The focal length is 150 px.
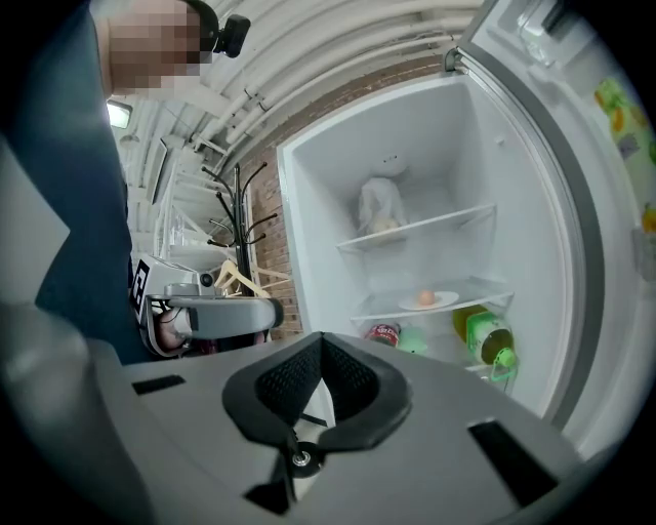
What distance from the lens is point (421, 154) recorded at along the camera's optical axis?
1.142 feet

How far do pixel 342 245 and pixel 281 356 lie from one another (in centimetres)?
36.3

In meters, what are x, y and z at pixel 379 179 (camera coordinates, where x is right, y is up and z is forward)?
(0.158, 0.242, 0.423)

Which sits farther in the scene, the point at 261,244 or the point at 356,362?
the point at 261,244

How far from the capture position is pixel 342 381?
79 mm

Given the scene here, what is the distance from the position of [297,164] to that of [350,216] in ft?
1.049

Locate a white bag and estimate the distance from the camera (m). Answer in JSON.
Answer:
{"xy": [377, 210], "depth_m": 0.464}

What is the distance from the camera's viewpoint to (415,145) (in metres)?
0.314

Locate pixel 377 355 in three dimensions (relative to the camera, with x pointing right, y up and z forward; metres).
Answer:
(0.026, -0.050, 0.072)

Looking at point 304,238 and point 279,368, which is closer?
point 279,368

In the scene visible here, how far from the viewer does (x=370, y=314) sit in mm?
475

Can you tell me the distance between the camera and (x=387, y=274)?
2.025 feet

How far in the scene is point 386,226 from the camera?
1.516 ft

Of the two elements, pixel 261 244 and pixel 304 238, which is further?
pixel 261 244

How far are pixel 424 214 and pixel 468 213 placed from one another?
0.293m

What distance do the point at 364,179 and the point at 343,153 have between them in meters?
0.143

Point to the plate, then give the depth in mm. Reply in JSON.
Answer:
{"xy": [443, 301], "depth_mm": 307}

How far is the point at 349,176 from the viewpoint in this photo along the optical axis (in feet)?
1.428

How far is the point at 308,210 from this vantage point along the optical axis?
13.23 inches

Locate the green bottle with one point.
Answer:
[490, 344]
